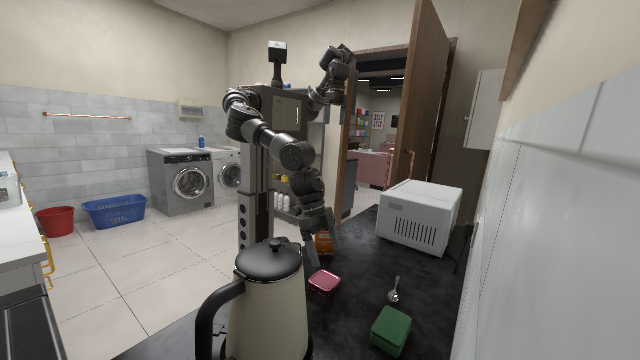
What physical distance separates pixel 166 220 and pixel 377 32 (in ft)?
10.941

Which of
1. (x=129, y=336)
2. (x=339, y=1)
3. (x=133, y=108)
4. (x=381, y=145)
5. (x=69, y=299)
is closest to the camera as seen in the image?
(x=129, y=336)

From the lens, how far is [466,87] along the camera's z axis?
199.7 centimetres

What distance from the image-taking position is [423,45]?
1408mm

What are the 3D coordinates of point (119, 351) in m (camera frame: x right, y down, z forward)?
(-1.145, 0.979, 1.314)

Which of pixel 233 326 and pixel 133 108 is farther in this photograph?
pixel 133 108

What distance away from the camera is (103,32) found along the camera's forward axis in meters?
2.622

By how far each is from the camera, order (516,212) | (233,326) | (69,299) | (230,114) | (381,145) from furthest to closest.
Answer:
(381,145) > (69,299) > (230,114) > (233,326) > (516,212)

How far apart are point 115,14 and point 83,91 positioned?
0.974 m

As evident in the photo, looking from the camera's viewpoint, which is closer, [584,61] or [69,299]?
[584,61]

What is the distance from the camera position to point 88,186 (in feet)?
9.070

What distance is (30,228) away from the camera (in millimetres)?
869

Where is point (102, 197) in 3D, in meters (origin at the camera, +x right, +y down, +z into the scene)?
(-2.729, 0.220, 2.887)

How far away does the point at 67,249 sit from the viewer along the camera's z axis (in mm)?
2223

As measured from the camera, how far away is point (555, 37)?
0.156m

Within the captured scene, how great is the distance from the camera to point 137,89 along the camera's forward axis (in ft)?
9.724

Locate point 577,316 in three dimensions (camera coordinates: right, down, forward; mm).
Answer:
(52, 28, 47)

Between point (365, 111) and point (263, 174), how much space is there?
22.683 feet

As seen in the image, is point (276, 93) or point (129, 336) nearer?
point (276, 93)

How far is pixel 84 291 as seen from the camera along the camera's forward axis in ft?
5.666

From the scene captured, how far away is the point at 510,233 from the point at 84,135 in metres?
3.828

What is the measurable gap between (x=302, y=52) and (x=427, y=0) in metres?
1.935

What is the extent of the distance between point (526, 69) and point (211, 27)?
4.362 m
